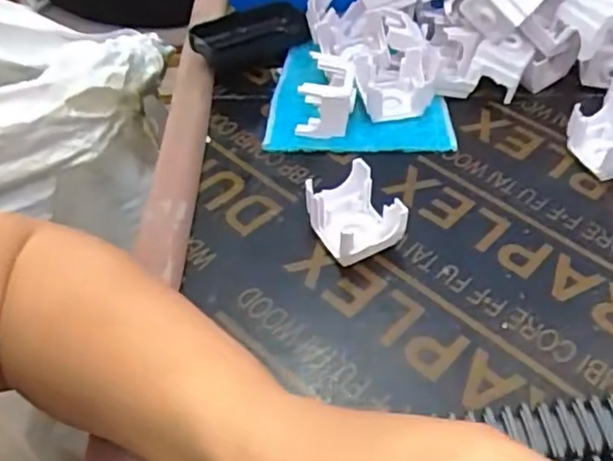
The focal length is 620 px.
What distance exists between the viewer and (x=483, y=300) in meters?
0.379

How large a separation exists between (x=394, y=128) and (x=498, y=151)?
8.3 cm

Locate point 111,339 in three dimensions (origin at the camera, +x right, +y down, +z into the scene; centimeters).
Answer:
(-7.7, 4.3, 25.6)

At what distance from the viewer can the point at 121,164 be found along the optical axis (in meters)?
0.667

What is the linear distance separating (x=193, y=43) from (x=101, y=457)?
0.334 meters

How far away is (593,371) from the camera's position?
13.61 inches

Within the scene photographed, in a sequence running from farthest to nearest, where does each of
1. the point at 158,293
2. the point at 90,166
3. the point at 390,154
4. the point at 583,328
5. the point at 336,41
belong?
the point at 90,166 → the point at 336,41 → the point at 390,154 → the point at 583,328 → the point at 158,293

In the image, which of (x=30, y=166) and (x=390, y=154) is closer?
(x=390, y=154)

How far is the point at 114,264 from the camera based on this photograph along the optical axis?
31.8 centimetres

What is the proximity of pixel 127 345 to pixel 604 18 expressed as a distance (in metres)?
0.411

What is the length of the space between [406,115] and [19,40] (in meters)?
0.561

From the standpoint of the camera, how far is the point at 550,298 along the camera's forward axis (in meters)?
0.382

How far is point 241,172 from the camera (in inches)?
18.17

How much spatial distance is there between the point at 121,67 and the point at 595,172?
1.429ft

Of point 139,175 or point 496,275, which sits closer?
point 496,275

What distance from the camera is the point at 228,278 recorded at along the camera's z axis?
397 mm

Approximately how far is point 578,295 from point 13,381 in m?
0.325

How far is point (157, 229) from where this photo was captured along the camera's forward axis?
0.420 metres

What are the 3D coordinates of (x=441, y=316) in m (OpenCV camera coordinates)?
(0.082, 0.052, 0.374)

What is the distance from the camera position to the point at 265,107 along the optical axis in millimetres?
520

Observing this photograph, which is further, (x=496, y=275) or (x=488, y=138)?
(x=488, y=138)

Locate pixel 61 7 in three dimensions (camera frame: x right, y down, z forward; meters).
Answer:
(-0.428, -0.391, 1.112)

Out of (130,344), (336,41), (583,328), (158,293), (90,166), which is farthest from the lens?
(90,166)
